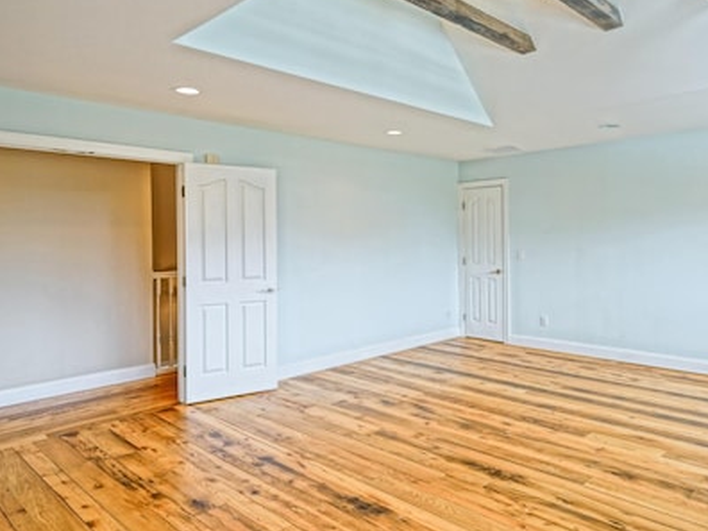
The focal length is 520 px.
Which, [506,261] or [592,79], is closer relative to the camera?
[592,79]

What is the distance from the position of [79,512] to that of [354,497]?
55.0 inches

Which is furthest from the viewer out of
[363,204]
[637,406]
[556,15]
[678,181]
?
[363,204]

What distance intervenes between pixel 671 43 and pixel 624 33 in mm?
329

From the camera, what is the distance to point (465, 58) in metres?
4.13

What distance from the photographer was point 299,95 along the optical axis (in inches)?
153

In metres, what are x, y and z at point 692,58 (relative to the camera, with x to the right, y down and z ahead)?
(2.34, -1.44, 3.21)

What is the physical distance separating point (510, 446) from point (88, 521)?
242 cm

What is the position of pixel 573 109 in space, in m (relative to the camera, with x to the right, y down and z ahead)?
(1.94, -1.38, 4.28)

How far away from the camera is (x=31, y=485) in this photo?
10.7 feet

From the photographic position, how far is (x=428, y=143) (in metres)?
5.76

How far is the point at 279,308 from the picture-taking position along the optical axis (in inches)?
212

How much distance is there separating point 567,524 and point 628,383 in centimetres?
269

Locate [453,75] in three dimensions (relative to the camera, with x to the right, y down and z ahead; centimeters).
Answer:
(88, -165, 434)

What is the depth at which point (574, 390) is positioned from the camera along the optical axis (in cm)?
450

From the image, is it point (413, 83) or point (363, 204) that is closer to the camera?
point (413, 83)

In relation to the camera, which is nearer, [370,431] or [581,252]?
[370,431]

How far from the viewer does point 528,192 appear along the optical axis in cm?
626

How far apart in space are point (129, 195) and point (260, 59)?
9.57 feet

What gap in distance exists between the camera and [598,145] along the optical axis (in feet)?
18.2

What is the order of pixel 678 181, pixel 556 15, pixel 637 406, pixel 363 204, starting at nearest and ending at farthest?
pixel 556 15 < pixel 637 406 < pixel 678 181 < pixel 363 204

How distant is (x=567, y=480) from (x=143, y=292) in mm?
4489

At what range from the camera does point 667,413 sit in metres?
3.79
